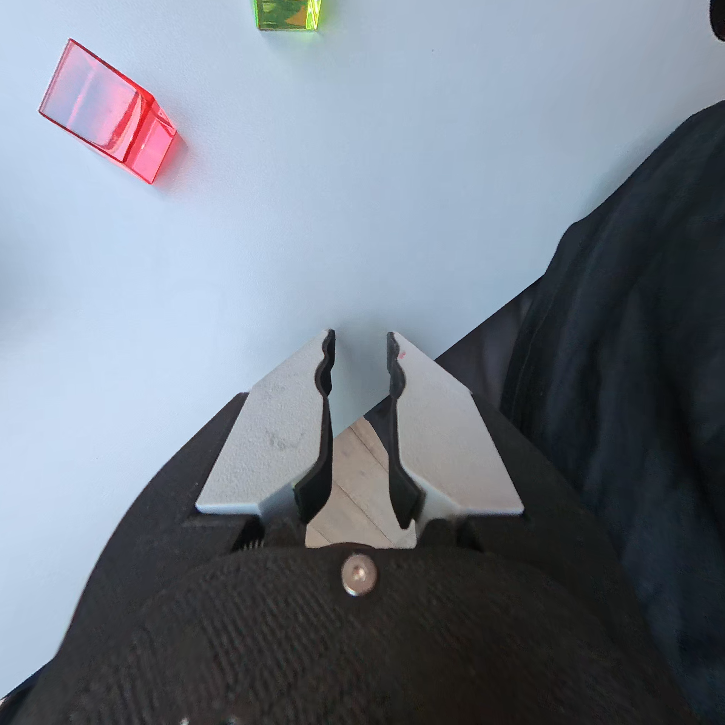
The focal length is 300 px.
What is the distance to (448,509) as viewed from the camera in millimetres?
64

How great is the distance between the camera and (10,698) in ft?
0.545

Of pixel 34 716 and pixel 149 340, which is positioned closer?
pixel 34 716

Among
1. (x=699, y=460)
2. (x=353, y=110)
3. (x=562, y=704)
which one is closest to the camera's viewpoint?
(x=562, y=704)

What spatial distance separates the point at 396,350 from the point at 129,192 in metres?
0.126

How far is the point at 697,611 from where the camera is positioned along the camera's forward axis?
104 millimetres

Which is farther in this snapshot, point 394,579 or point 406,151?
point 406,151

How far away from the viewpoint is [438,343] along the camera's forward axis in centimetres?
17.8

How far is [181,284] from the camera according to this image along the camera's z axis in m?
0.137

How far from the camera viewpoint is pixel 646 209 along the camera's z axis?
0.146 metres

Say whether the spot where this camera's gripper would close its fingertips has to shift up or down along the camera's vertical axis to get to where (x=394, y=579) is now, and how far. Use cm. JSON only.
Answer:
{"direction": "down", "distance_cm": 5.0}

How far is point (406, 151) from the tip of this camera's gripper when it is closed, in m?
0.090

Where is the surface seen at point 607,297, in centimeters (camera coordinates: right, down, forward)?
(11.6, -3.1, 14.5)

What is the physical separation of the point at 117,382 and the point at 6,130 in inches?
3.90

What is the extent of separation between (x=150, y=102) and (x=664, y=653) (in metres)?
0.262

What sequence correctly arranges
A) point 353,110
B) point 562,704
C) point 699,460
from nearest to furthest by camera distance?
point 562,704 → point 699,460 → point 353,110

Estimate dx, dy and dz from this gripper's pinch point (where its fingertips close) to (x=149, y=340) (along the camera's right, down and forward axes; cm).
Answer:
(-9.7, 0.5, -1.4)

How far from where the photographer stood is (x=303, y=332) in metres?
0.156

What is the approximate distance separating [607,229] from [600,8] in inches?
4.43

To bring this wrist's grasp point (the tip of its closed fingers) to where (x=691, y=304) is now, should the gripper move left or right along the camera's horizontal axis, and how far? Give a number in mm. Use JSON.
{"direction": "right", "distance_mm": 126}

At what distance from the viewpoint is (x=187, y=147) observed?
12.5 cm

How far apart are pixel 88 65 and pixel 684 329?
22.4cm

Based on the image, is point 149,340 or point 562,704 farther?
point 149,340

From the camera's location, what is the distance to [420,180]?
0.503 ft

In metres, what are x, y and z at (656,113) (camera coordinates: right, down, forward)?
(0.173, -0.146, 0.178)

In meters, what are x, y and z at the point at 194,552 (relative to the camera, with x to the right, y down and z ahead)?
(-0.031, 0.035, 0.056)

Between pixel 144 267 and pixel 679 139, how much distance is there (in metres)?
0.269
